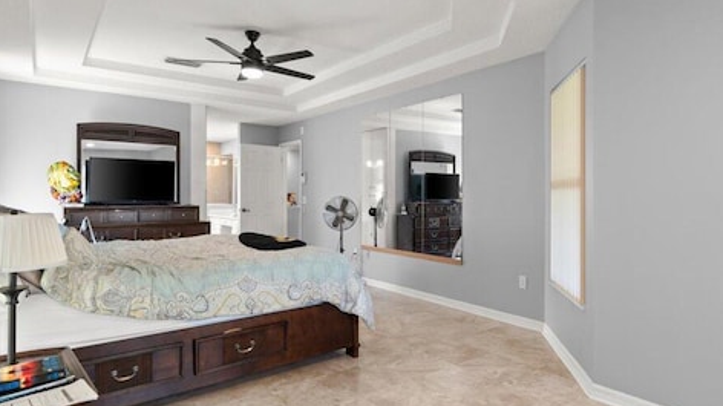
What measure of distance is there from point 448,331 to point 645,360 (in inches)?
69.4

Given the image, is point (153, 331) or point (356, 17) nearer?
point (153, 331)

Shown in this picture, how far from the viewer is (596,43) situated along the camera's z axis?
2606mm

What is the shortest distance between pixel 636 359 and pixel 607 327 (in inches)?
8.6

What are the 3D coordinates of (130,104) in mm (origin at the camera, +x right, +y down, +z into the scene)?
(-2902, -1247, 5814)

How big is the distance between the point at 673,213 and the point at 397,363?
2.01 meters

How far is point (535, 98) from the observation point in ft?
12.9

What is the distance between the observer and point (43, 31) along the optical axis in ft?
12.7

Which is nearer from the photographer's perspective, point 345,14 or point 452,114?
point 345,14

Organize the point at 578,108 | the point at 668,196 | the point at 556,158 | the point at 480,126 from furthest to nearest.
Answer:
the point at 480,126 → the point at 556,158 → the point at 578,108 → the point at 668,196

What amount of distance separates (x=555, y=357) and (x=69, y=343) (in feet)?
10.2

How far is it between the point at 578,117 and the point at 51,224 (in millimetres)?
3008

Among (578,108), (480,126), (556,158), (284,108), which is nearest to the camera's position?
(578,108)

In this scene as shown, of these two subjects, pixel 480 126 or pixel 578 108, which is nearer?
pixel 578 108

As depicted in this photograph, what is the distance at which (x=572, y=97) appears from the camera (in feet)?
10.2

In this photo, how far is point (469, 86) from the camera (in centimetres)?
457

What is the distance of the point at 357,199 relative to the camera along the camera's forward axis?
19.9 feet

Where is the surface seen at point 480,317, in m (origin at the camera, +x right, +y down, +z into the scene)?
(1.20, 1.15, 4.39)

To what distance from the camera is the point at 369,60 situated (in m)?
4.69

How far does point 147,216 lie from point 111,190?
59 cm

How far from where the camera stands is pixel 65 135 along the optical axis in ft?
17.8

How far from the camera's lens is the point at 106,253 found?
10.5 ft

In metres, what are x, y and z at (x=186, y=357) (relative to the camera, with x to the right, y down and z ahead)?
(-1.01, 0.90, 2.67)
